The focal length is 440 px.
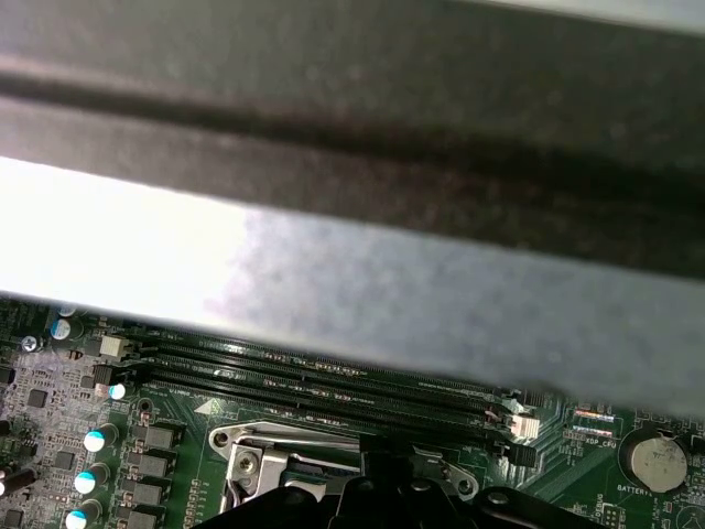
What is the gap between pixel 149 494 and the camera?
0.16 metres

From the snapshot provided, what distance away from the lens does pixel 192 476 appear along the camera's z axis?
165 millimetres

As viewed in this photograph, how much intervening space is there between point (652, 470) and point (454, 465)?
71mm

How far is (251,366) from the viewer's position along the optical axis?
0.17m

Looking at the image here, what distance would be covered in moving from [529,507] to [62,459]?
169 millimetres

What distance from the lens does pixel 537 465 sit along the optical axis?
16.3 cm

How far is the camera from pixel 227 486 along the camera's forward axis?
0.16 meters

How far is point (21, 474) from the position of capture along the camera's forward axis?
0.16 m

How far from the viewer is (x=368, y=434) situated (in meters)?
0.16

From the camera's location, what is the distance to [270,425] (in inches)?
6.51

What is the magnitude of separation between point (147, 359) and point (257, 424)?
0.162 feet

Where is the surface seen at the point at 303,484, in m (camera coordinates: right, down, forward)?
(-0.017, 0.078, 0.158)

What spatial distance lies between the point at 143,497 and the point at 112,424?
3.0cm

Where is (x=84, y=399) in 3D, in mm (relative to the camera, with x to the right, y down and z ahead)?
(-104, 50, 169)

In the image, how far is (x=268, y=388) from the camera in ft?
0.55

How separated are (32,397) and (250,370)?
87 millimetres

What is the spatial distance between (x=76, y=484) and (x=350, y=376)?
108mm

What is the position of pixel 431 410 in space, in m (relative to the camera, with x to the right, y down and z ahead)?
(0.030, 0.053, 0.164)
